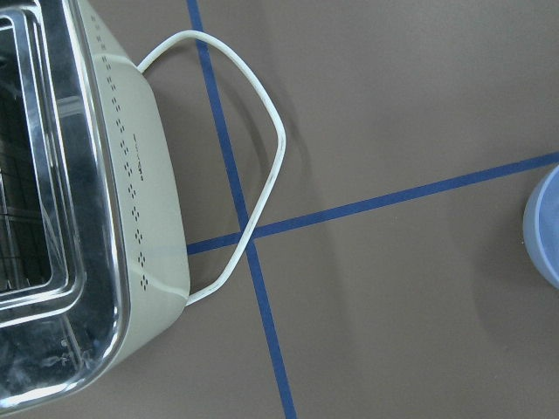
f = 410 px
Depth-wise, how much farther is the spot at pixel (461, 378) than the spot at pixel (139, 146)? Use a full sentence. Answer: The offset in depth of the spot at pixel (461, 378) relative to the spot at pixel (139, 146) is 9.9 cm.
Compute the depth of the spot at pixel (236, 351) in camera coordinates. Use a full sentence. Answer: Along the camera's viewing axis, the spot at pixel (236, 351) is 37.6 cm out.
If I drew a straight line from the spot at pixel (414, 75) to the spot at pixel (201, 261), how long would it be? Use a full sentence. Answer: As the crow flies, the spot at pixel (414, 75) to the spot at pixel (201, 261) is 27.6 cm.
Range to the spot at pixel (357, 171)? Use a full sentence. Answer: The estimated depth of the spot at pixel (357, 171) from the camera is 39.2 cm.
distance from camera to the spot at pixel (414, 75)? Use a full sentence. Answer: The spot at pixel (414, 75) has a depth from the camera of 40.0 cm.
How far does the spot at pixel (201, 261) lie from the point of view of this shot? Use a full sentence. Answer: Looking through the camera, the spot at pixel (201, 261) is about 38.3 cm away.
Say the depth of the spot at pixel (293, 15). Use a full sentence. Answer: The spot at pixel (293, 15) lies at roughly 40.5 cm from the camera.
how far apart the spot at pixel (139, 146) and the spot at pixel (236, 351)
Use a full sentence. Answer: The direct distance between the spot at pixel (139, 146) and the spot at pixel (236, 351) works out to 20.8 cm.
